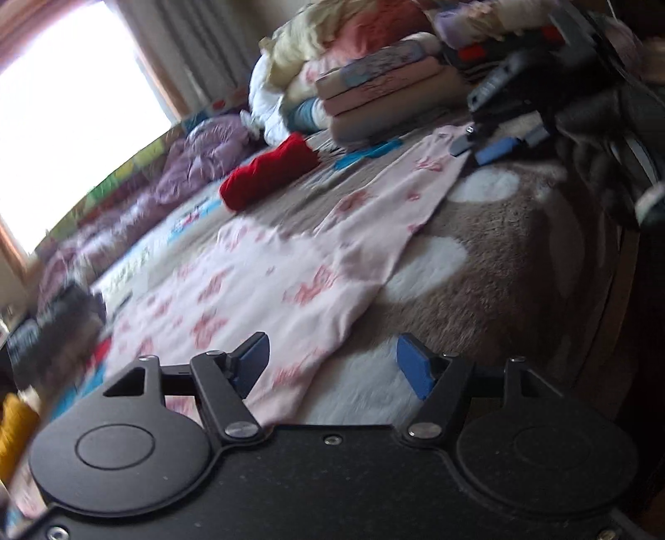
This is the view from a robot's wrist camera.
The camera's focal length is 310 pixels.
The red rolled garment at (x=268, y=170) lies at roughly 52.5 cm from the camera.
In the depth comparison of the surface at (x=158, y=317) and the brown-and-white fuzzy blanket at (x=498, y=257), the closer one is the brown-and-white fuzzy blanket at (x=498, y=257).
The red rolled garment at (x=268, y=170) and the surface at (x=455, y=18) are 40.3 cm apart.
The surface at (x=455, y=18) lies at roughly 30.6 cm from the camera.
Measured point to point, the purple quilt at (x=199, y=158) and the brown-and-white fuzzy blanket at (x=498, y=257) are 153.9 cm apart.
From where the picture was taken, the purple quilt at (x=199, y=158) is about 138.5 cm away.
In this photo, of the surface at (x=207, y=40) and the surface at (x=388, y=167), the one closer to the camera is the surface at (x=388, y=167).
